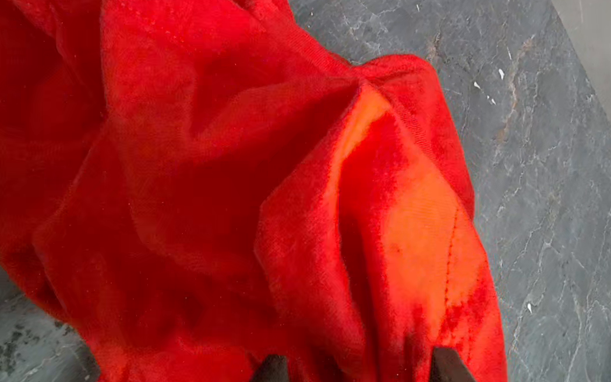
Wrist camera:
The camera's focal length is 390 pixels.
Who is nearer to the camera, the point at (226, 52) or the point at (562, 229)? the point at (226, 52)
How far does the camera sit from the point at (253, 70)? approximately 126 mm
I want to know how far the point at (281, 188) is from the camera. approximately 93 mm
distance camera the point at (176, 99) approximately 120 mm
Given the point at (226, 169) and the point at (25, 346), return the one farther from the camera. the point at (25, 346)
Distance from the point at (226, 52) to the point at (176, 99)? approximately 23 mm
How far does the point at (281, 188) sit from the point at (25, 346)? approximately 141 mm
